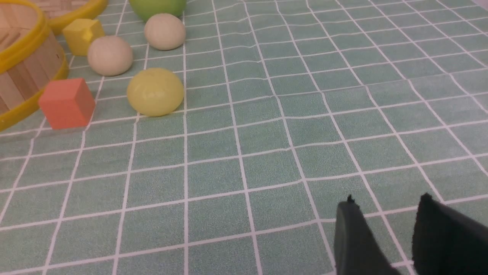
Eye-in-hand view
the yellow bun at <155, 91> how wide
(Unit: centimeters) 6 cm
